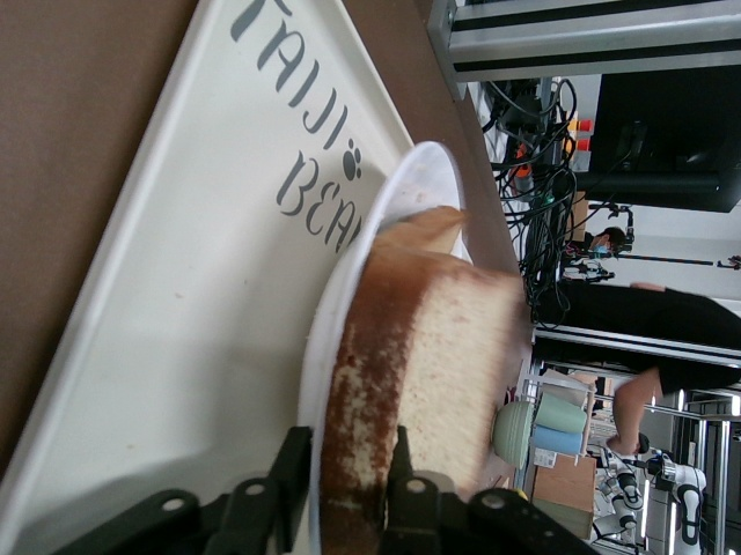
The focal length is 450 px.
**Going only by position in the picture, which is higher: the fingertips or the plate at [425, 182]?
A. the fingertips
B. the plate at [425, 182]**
B

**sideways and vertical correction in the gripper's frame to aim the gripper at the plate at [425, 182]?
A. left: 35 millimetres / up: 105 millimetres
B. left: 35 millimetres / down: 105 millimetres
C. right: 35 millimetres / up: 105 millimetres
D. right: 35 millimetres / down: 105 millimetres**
C

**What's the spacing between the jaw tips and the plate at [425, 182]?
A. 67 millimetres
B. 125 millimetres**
B

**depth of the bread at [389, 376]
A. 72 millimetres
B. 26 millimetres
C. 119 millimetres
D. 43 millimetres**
C

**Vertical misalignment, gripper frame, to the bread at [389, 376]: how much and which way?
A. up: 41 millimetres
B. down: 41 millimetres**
A

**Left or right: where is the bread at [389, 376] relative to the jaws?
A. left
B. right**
B

